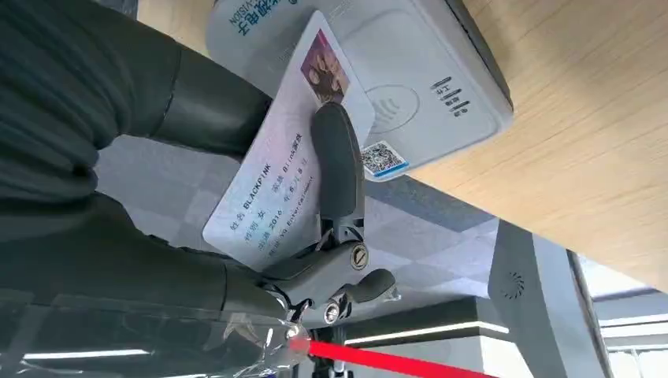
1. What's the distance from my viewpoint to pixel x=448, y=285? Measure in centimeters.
296.4 centimeters
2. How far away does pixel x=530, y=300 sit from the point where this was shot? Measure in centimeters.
109.3 centimeters
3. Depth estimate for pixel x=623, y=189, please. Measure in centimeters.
24.2 centimeters
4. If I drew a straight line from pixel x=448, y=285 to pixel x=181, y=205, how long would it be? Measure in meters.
2.268 meters
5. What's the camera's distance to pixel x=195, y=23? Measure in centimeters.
16.3 centimeters
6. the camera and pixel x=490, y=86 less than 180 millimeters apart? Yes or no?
yes
